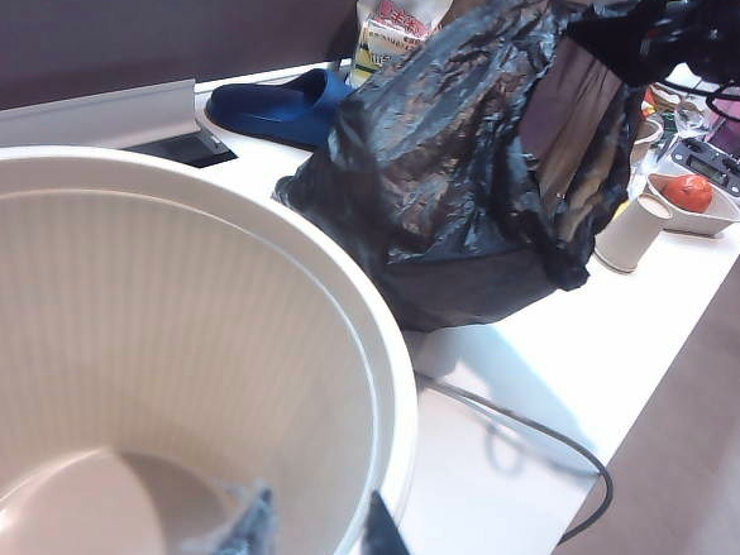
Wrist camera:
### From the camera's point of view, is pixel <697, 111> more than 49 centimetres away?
Yes

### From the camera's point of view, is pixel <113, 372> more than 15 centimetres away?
Yes

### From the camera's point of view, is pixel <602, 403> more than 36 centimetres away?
Yes

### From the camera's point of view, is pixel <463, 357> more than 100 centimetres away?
No

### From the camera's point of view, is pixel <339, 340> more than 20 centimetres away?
Yes

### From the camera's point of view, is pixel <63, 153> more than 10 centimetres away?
Yes

